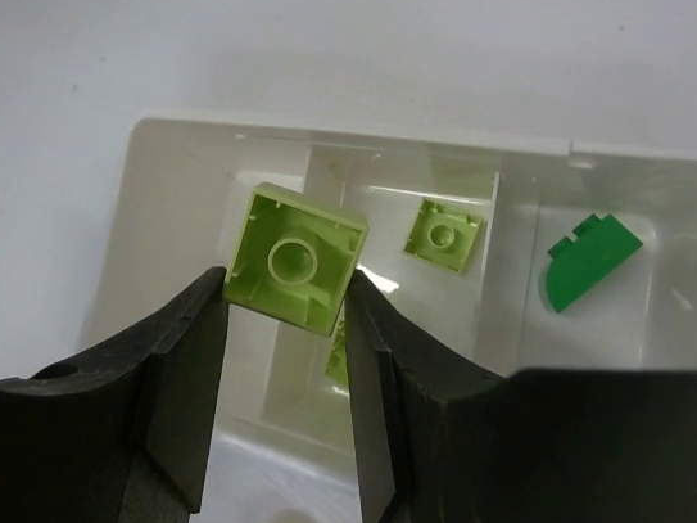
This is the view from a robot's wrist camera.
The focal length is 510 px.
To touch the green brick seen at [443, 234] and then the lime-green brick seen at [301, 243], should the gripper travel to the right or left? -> Left.
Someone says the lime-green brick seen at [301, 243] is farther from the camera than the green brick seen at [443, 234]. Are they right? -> No.
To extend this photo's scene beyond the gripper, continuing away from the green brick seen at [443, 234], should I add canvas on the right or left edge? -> Left.
